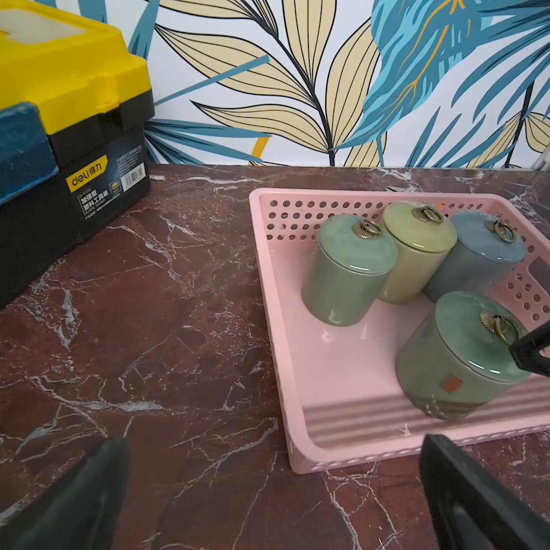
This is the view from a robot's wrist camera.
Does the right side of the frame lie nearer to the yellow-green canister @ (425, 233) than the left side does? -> yes
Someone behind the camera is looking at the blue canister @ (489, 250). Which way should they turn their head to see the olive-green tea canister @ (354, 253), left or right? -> left
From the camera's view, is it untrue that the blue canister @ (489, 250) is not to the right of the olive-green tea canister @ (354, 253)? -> yes
